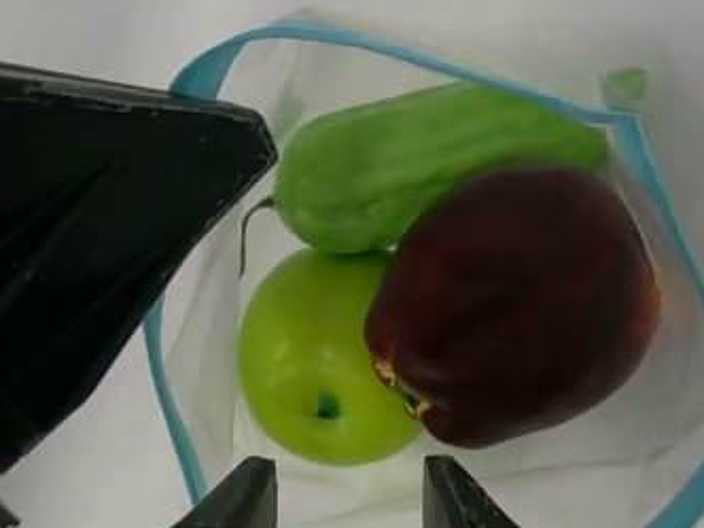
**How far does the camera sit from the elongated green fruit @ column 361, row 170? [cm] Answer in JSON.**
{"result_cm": 25.3}

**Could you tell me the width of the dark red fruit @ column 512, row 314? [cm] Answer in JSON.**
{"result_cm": 8.2}

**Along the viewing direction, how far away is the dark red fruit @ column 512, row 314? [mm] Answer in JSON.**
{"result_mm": 215}

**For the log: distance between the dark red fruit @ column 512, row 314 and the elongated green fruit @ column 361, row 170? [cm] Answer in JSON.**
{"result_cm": 7.2}

